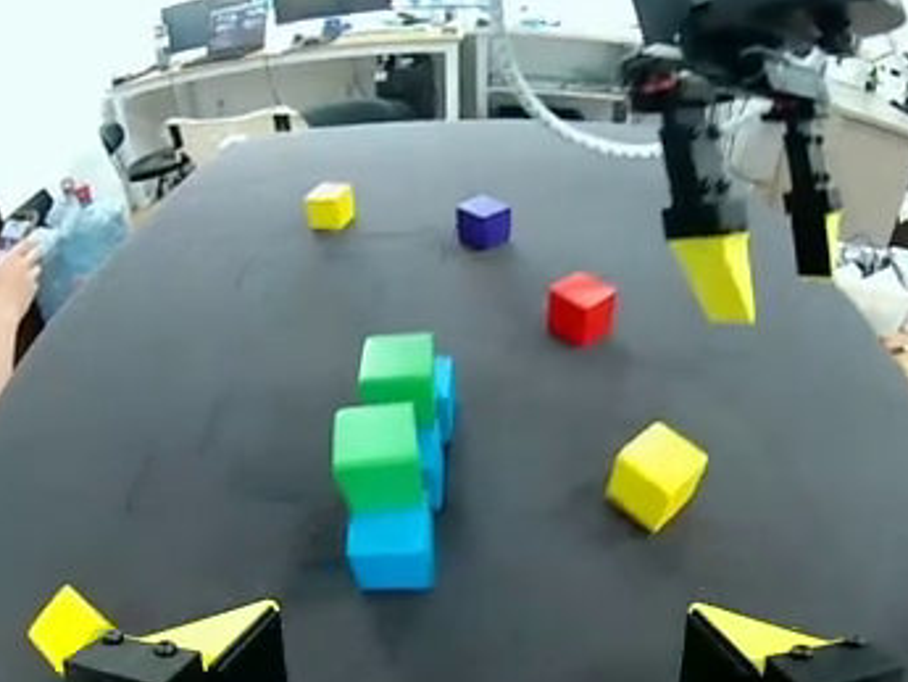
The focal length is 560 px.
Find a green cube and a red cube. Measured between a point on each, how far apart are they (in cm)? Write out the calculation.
Green cube: pixel (377, 443), depth ~ 20.0 cm
Red cube: pixel (580, 304), depth ~ 31.7 cm
Gap across the image ~ 12.1 cm
Depth gap = 31.7 - 20.0 = 11.7 cm
Distance = sqrt(gap across the image**2 + depth gap**2) = sqrt(12.1**2 + 11.7**2) = 16.8 cm
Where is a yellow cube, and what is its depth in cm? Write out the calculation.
Location: (661, 464)
Edge pixels: (627, 512), (682, 438)
Size in pixels = sqrt((682 - 627)**2 + (512 - 438)**2) = 92 px
Actual size ~ 4.1 cm
Distance = focal length * actual size / size in pixels = 560 * 4.1 / 92 = 25.0 cm
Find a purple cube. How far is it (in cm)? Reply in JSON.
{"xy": [482, 219], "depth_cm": 40.5}
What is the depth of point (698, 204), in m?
0.180
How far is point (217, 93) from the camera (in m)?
2.567
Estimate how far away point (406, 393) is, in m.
0.230
